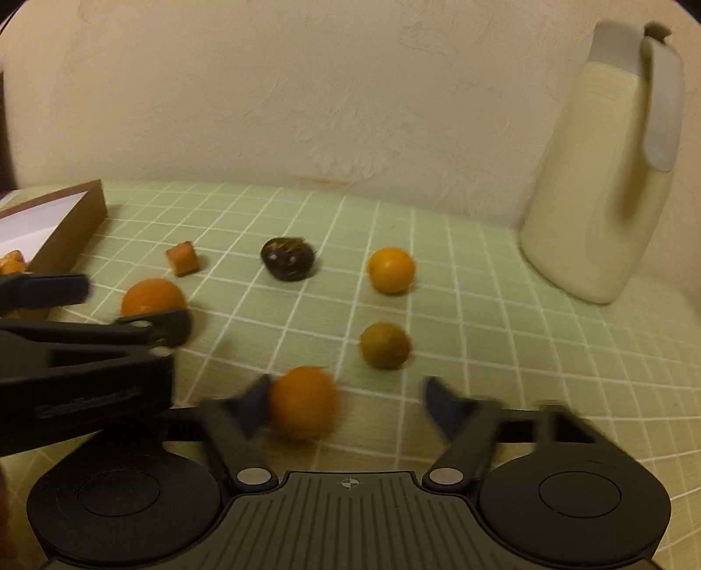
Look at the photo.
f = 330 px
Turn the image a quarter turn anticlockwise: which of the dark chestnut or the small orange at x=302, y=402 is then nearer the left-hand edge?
the dark chestnut
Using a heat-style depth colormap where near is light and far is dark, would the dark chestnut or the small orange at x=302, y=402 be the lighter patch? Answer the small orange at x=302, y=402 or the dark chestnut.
the small orange
